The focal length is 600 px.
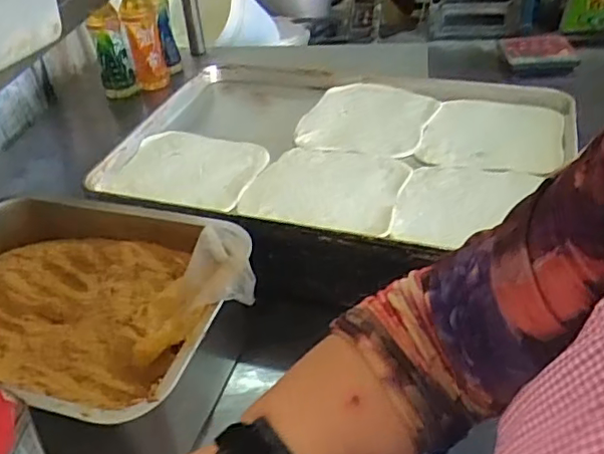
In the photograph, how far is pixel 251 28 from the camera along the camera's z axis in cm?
235.2

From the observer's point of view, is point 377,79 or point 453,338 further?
point 377,79

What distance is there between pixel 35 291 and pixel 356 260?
14.31 inches

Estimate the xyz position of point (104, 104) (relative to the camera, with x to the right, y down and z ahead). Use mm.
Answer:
(-446, -276, 1366)

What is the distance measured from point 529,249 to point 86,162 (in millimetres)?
1087

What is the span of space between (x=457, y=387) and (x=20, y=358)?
1.473ft

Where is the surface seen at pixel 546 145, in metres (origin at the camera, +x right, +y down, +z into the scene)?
(0.337, -0.113, 0.833)

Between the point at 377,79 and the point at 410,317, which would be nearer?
the point at 410,317

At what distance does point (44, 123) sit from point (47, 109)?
1.82 inches

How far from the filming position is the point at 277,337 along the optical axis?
0.806 m

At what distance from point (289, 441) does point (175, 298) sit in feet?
0.929

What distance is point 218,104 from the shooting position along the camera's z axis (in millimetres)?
1055

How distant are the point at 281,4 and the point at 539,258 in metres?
2.410

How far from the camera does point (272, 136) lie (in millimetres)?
1007

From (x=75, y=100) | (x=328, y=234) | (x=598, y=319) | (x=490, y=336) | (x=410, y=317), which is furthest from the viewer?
(x=75, y=100)

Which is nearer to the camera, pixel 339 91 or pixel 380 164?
pixel 380 164

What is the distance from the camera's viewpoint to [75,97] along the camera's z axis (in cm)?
140.0

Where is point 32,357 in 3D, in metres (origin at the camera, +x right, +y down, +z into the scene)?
(-0.271, 0.131, 0.608)

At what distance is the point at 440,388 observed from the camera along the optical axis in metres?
0.365

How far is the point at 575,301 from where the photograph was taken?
287mm

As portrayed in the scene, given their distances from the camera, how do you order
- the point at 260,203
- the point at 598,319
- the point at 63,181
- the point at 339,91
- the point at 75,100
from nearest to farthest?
the point at 598,319 < the point at 260,203 < the point at 339,91 < the point at 63,181 < the point at 75,100

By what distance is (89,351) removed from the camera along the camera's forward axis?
61.7cm

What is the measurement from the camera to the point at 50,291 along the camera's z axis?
67.8 centimetres
